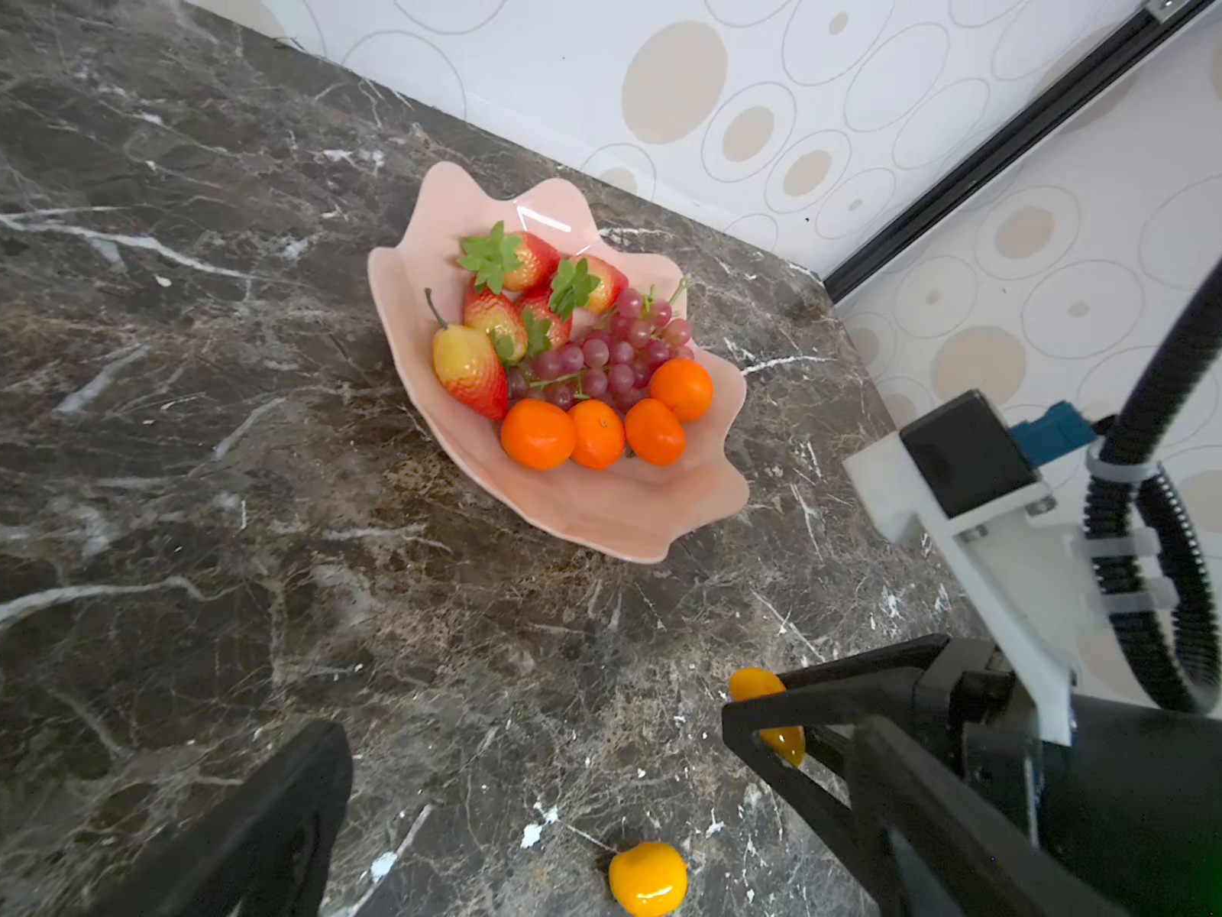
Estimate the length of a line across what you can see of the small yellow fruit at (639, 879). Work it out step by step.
Actual span ≈ 3.7 cm
Edge pixels: (609, 879), (686, 879)
Apparent span = 686 − 609 = 77 px
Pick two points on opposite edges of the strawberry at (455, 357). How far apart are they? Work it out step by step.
Actual span ≈ 3.2 cm
Edge pixels: (434, 368), (490, 341)
Apparent span = √((490 − 434)² + (368 − 341)²) = 62 px
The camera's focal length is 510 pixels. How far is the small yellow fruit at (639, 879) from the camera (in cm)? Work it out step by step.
Distance from the camera = focal length × actual span ÷ apparent span = 510 × 3.7 ÷ 77 = 24.5 cm
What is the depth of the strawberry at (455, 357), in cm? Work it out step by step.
Distance from the camera = focal length × actual span ÷ apparent span = 510 × 3.2 ÷ 62 = 26.3 cm
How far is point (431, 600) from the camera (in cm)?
25.3
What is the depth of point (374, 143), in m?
0.369
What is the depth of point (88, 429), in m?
0.207
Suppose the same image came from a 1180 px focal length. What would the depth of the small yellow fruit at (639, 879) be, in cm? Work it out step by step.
Distance from the camera = focal length × actual span ÷ apparent span = 1180 × 3.7 ÷ 77 = 56.7 cm
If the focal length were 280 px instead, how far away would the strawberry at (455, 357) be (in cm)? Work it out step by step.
Distance from the camera = focal length × actual span ÷ apparent span = 280 × 3.2 ÷ 62 = 14.5 cm
